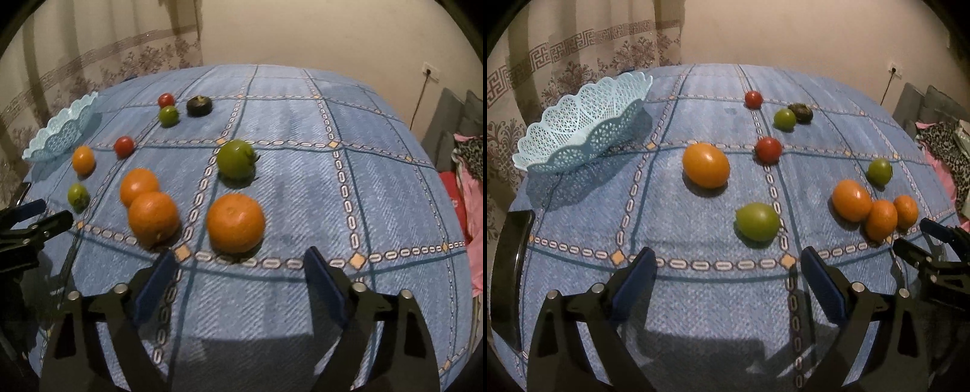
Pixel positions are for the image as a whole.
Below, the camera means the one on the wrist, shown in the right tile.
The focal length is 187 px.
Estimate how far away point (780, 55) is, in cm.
83.0
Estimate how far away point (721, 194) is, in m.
0.159
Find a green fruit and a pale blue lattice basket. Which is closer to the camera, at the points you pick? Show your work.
Green fruit: pixel (758, 221), depth ~ 12.1 cm
Pale blue lattice basket: pixel (584, 120), depth ~ 21.6 cm
Comparison: 12.1 < 21.6
Closer: green fruit
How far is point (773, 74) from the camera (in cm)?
38.5
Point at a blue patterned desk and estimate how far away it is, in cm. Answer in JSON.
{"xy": [698, 301], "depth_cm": 10.6}
